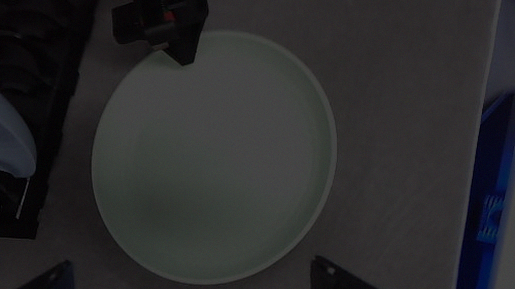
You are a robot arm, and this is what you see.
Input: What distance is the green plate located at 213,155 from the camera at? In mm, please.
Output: About 384 mm.
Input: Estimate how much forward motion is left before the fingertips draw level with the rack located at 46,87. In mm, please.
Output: That'd be 324 mm.
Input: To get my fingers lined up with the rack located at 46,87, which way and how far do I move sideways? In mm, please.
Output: It comes to 136 mm to the left.
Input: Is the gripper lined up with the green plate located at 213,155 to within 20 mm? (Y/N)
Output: N
